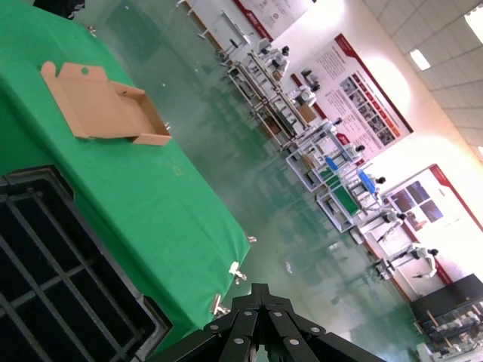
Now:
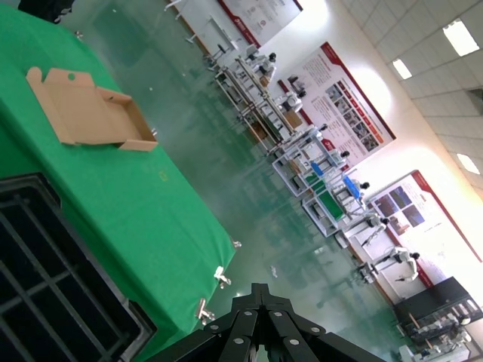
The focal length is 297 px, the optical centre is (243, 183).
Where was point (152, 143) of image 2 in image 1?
[165, 137]
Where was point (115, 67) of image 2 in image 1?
[128, 64]
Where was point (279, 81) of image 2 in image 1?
[292, 75]
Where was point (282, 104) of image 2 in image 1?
[296, 98]
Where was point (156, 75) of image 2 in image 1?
[169, 70]
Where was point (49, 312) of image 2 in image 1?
[63, 307]
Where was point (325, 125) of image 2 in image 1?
[340, 119]
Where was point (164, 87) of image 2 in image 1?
[176, 82]
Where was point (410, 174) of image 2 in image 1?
[428, 168]
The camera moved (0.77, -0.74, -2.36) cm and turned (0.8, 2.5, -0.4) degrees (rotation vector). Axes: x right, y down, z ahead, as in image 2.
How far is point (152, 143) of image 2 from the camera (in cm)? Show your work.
Same point in image 1: (165, 137)
Lens distortion: small
With the camera's turn undone = (165, 137) rotated by (-0.8, -2.5, 0.4) degrees = (151, 140)
Parallax in y = 140 - 143 = -3 px, too small to triangulate
Estimated depth: about 113.8 cm
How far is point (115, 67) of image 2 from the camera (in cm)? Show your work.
Same point in image 1: (128, 64)
Lens distortion: small
With the camera's turn undone = (128, 64) rotated by (-0.8, -2.5, 0.4) degrees = (114, 66)
Parallax in x = 114 - 115 = -1 px, too small to triangulate
Estimated depth: about 336.1 cm
